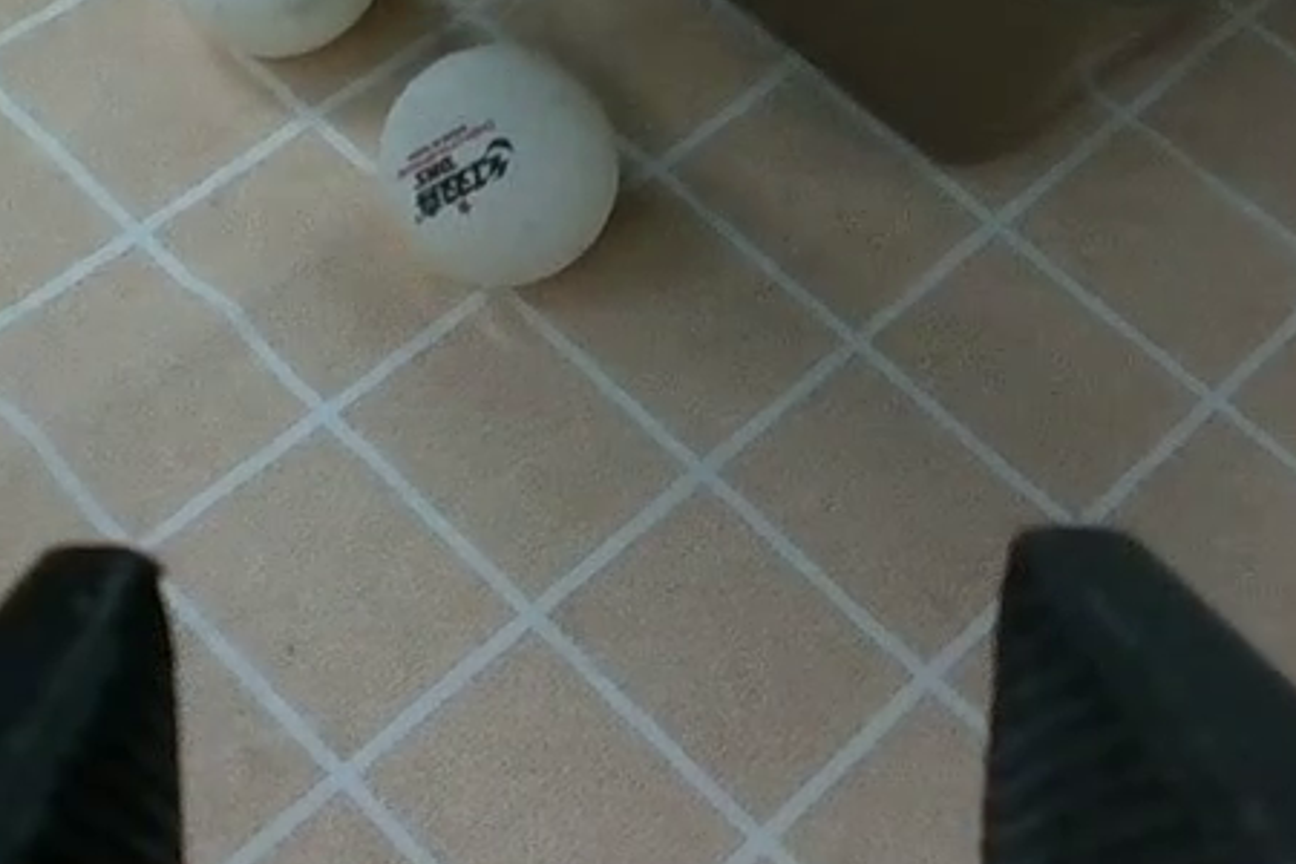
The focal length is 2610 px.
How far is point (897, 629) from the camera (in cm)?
41.5
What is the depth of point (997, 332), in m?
0.456
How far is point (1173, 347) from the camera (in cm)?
45.9
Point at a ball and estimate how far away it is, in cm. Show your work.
Location: (496, 156)
Edges: (449, 60), (554, 271)
Size in pixels = sqrt((554 - 449)**2 + (271 - 60)**2) = 236 px
Actual size ~ 3.9 cm
Distance from the camera = focal length * actual size / size in pixels = 2610 * 3.9 / 236 = 43.1 cm
